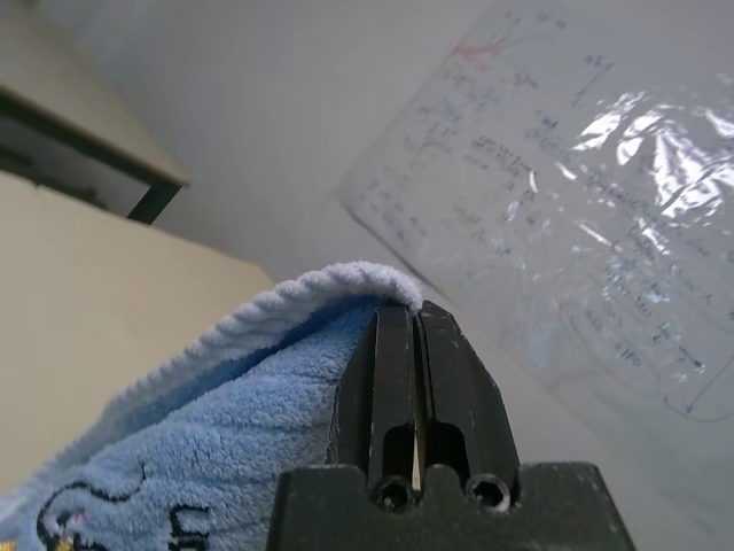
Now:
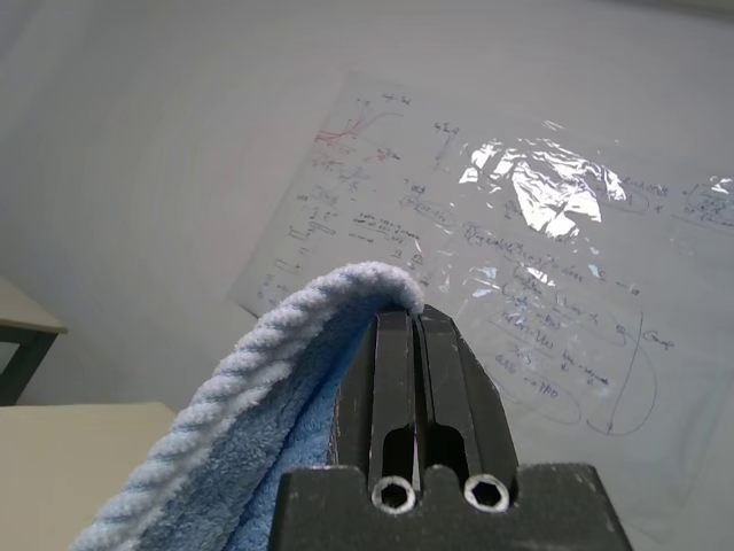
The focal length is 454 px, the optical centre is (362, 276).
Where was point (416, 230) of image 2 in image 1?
[536, 165]
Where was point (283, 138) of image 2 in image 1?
[420, 44]
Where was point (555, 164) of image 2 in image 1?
[715, 123]
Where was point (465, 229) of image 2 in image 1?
[588, 174]
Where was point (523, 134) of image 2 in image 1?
[688, 83]
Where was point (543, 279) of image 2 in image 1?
[660, 245]
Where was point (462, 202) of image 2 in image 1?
[594, 147]
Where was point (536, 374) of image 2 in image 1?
[623, 338]
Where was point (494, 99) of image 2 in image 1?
[666, 37]
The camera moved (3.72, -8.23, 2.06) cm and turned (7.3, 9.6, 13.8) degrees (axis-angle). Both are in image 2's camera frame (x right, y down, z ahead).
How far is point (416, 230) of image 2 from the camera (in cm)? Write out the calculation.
Same point in image 1: (536, 165)
Lens distortion: small
Corrected for the turn = (536, 165) rotated by (-7.3, -9.6, -13.8) degrees = (428, 201)
Shift in y = 201 - 230 = -29 px
Pixels from centre = 201 - 276 = -75 px
Depth = (focal length * move down - pixels from centre * move ahead) / shift = (454 * (-8.23) - (-75) * 2.06) / (-29) = (-3736.42 - (-154.5)) / (-29) = -3581.92 / (-29) = 123.5 cm
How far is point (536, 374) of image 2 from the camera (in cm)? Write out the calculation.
Same point in image 1: (623, 338)
Lens distortion: small
Corrected for the turn = (623, 338) rotated by (-7.3, -9.6, -13.8) degrees = (547, 338)
Shift in y = 338 - 374 = -36 px
Pixels from centre = 338 - 276 = 62 px
Depth = (focal length * move down - pixels from centre * move ahead) / shift = (454 * (-8.23) - 62 * 2.06) / (-36) = (-3736.42 - 127.72) / (-36) = -3864.14 / (-36) = 107.3 cm
